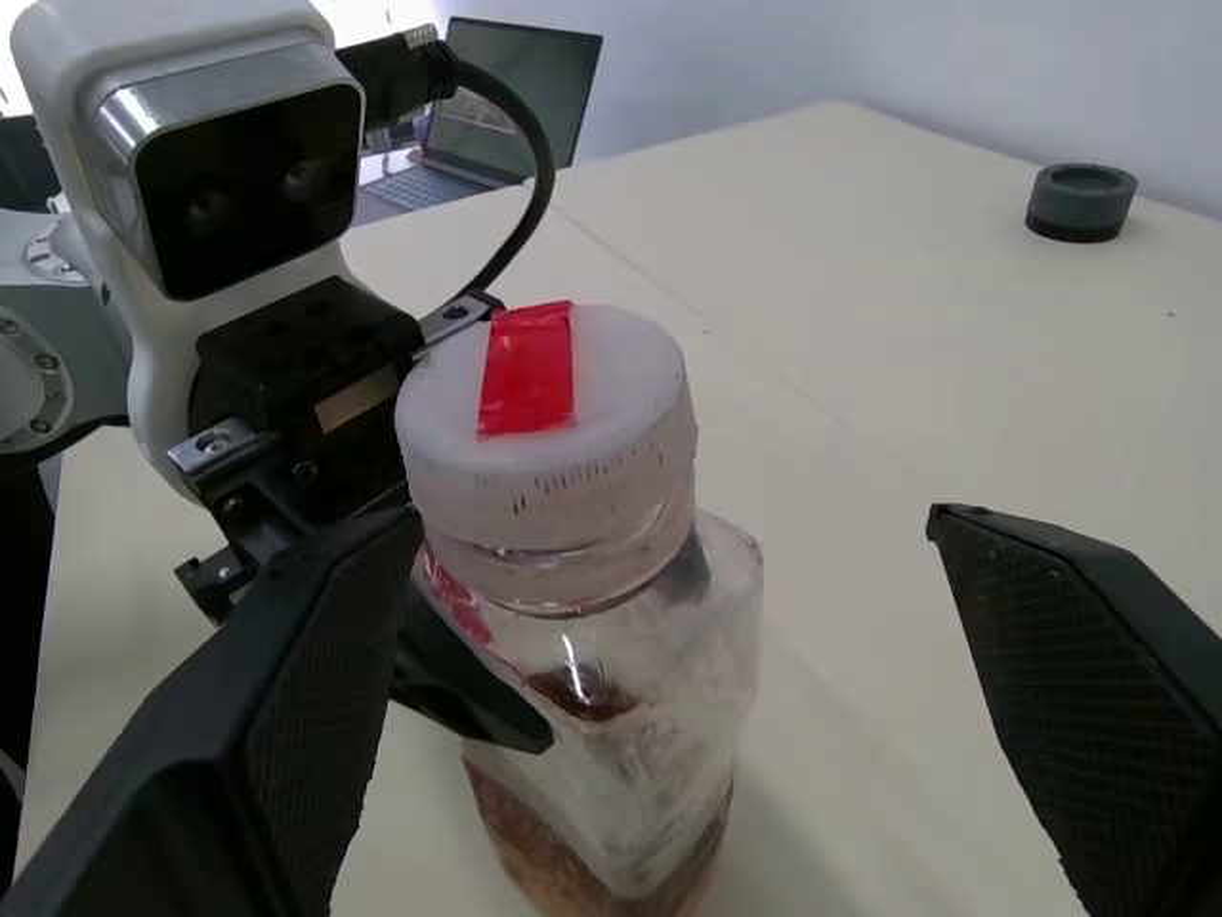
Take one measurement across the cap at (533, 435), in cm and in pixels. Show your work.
True size ≈ 3.8 cm
Opposite edges: (404, 460), (691, 405)
Size in pixels = √((691 - 404)² + (460 - 405)²) = 292 px
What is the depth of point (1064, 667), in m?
0.074
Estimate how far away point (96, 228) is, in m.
0.134
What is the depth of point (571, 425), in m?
0.090
